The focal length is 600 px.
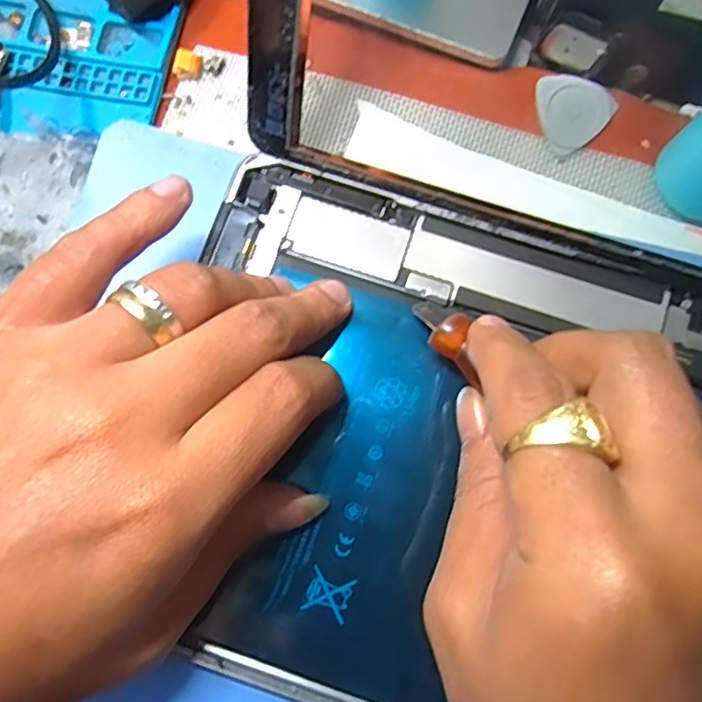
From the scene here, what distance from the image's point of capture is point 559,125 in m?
0.229

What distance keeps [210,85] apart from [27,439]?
0.531 feet

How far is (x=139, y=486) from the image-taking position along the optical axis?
5.23 inches

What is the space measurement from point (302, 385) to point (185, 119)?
0.136 metres

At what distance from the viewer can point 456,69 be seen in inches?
9.19

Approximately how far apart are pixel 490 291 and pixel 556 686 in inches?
5.01

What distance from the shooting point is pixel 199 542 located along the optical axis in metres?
0.144

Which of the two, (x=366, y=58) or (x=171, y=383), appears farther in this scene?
(x=366, y=58)

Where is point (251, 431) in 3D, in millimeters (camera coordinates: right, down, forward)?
(-25, 20, 148)

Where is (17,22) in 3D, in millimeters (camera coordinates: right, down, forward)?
(-131, -129, 234)

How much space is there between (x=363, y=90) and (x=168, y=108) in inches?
3.02

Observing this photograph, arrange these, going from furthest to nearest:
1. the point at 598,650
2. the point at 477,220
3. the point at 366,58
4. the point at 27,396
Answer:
the point at 366,58
the point at 477,220
the point at 27,396
the point at 598,650

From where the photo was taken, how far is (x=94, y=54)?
0.231m

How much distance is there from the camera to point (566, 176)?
229 mm

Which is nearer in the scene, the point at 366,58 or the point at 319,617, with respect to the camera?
the point at 319,617

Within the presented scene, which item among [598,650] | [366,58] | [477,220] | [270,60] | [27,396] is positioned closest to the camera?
[598,650]

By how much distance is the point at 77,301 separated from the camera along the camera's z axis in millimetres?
158

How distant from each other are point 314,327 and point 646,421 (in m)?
0.095

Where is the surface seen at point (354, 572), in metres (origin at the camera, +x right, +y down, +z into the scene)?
(0.001, 0.071, 0.192)

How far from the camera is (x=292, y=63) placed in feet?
0.616

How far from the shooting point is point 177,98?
235mm

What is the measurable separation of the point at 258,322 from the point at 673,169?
16.1 cm

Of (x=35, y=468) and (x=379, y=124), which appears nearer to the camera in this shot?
(x=35, y=468)
